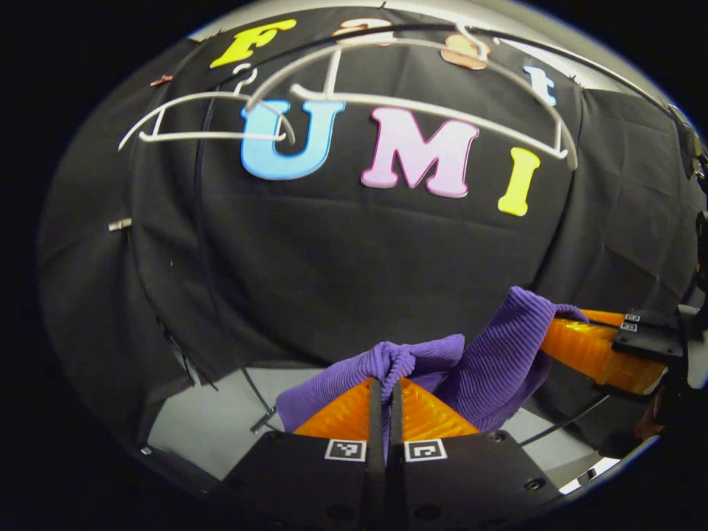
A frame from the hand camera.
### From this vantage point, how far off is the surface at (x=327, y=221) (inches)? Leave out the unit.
26.7

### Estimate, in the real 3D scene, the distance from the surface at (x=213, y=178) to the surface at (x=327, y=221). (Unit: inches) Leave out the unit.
16.7

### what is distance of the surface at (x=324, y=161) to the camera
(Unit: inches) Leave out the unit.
24.0

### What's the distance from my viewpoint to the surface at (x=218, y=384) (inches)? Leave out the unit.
31.6

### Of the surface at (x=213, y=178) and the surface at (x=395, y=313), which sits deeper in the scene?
surface at (x=395, y=313)

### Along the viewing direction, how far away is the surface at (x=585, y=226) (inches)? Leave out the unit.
24.7

